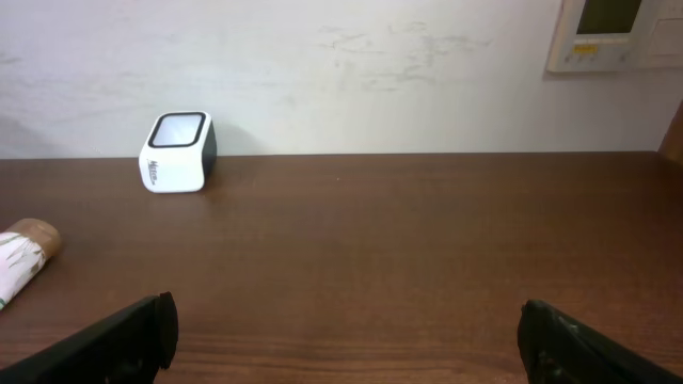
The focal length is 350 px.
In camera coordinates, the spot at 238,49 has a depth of 0.55 metres.
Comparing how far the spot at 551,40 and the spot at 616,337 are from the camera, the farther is the spot at 551,40.
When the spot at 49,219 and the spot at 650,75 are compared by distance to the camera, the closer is the spot at 49,219.
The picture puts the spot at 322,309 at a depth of 0.31 metres.
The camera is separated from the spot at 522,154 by 0.62 metres.
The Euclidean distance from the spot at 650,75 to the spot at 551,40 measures 0.18 metres.
